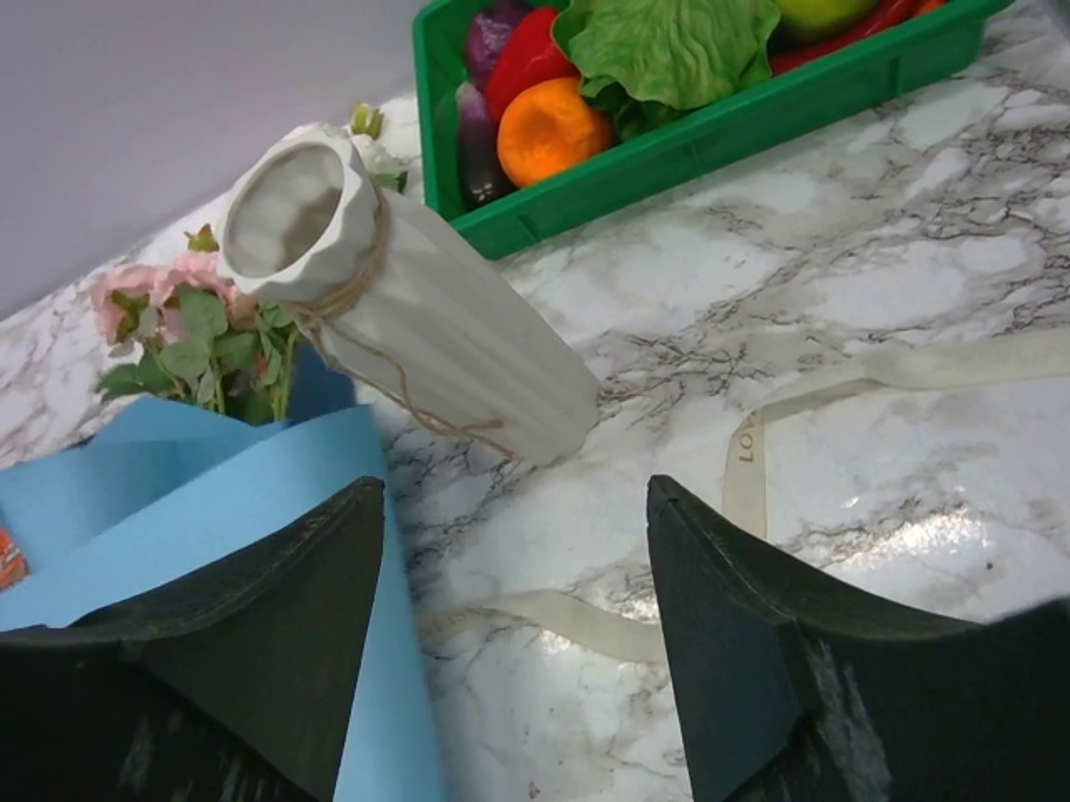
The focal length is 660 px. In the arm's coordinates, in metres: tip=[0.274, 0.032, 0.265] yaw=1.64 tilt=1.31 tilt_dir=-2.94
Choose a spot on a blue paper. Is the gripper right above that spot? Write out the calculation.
Blue paper: at (213, 483)
Spot straight below the gripper: (725, 603)
Gap right in the picture ≈ -0.213 m
Gap up in the picture ≈ 0.052 m
Picture right, in the arm's axes = (cos(yaw), sin(yaw)) = (cos(1.64), sin(1.64)) = (-0.069, 0.998)
Picture up, in the arm's axes = (-sin(yaw), cos(yaw)) = (-0.998, -0.069)
Move = gap right · picture right + gap up · picture up = -0.213 · (-0.069, 0.998) + 0.052 · (-0.998, -0.069) = (-0.037, -0.216) m
Goal = tip + move = (0.274, 0.032) + (-0.037, -0.216) = (0.237, -0.184) m
Length of the move = √((-0.037)² + (-0.216)²) = 0.219 m
Lined up (within 0.02 m)? 0.219 ≥ 0.02, so no
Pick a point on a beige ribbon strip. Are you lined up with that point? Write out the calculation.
Beige ribbon strip: at (1034, 355)
Spot straight below the gripper: (725, 603)
Gap right in the picture ≈ 0.171 m
Gap up in the picture ≈ 0.112 m
Picture right, in the arm's axes = (cos(yaw), sin(yaw)) = (cos(1.64), sin(1.64)) = (-0.069, 0.998)
Picture up, in the arm's axes = (-sin(yaw), cos(yaw)) = (-0.998, -0.069)
Move = gap right · picture right + gap up · picture up = 0.171 · (-0.069, 0.998) + 0.112 · (-0.998, -0.069) = (-0.124, 0.163) m
Goal = tip + move = (0.274, 0.032) + (-0.124, 0.163) = (0.150, 0.195) m
Length of the move = √((-0.124)² + 0.163²) = 0.205 m
Lined up (within 0.02 m)? 0.205 ≥ 0.02, so no
